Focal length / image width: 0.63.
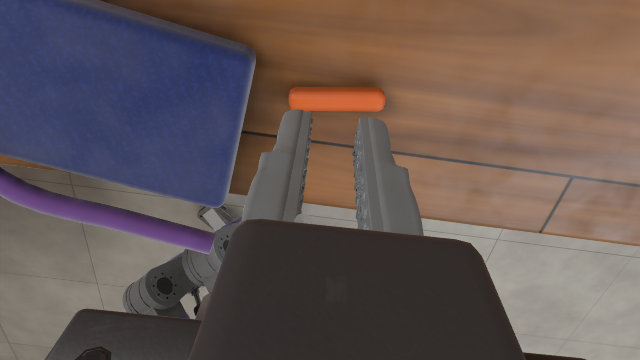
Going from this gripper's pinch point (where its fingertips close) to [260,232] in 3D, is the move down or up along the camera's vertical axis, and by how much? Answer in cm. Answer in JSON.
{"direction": "down", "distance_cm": 2.6}

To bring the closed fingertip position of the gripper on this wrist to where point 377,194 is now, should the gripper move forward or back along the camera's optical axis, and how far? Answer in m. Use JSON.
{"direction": "back", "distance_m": 0.051}

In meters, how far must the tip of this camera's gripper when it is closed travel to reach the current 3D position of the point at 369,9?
0.111

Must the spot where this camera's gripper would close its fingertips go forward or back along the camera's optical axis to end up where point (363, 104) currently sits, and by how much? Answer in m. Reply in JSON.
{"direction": "forward", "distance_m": 0.091}

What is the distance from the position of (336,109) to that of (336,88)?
0.013 metres

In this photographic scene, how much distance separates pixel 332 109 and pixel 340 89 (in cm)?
1.3

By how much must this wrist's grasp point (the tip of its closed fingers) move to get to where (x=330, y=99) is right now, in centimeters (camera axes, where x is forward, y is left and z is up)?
(9.0, -0.1, 3.1)

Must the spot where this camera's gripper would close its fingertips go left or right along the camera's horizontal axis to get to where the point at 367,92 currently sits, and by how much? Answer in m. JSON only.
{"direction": "right", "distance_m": 0.024}

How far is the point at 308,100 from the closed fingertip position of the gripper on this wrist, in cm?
9.7

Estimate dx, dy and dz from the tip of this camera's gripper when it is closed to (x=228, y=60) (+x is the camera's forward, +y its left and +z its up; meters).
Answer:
(0.067, 0.058, 0.049)

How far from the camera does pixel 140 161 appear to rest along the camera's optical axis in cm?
27.5

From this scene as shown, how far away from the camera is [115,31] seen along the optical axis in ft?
0.746

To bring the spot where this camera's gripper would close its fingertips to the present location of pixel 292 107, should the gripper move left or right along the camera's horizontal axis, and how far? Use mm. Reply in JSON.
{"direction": "left", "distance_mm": 23}

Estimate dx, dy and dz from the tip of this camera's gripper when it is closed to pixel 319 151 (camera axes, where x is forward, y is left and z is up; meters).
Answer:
(0.128, 0.006, 0.001)

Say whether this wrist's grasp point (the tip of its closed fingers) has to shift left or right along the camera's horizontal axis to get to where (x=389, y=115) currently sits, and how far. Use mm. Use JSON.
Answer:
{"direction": "right", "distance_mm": 42}

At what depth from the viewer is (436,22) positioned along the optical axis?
0.243 m

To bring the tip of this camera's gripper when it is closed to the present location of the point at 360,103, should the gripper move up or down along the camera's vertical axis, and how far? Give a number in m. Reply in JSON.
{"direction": "up", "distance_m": 0.029}

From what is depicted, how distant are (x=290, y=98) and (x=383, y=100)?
59 millimetres

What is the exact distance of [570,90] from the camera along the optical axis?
262mm

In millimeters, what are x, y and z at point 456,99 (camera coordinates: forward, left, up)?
(269, -90, 53)
